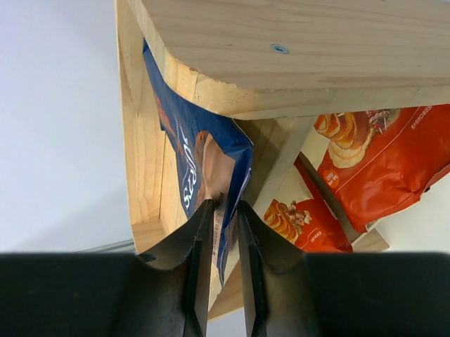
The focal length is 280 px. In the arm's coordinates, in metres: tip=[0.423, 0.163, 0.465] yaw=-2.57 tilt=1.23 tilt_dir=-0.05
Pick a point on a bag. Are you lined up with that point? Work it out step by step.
Bag: at (213, 149)
Going straight down, the gripper lands at: (224, 207)
Error right in the image: about -0.007 m
Error up in the image: about 0.032 m
Image right, in the arm's axes = (cos(yaw), sin(yaw)) = (cos(-2.57), sin(-2.57)) = (-0.841, -0.541)
Image up, in the arm's axes = (-sin(yaw), cos(yaw)) = (0.541, -0.841)
Move = error right * image right + error up * image up = -0.007 * (-0.841, -0.541) + 0.032 * (0.541, -0.841) = (0.023, -0.023) m
Goal = tip + move = (0.423, 0.163) + (0.023, -0.023) = (0.446, 0.140) m
Length of the move = sqrt(0.023^2 + (-0.023)^2) = 0.033 m
Lined up (within 0.02 m)? 0.033 >= 0.02, so no
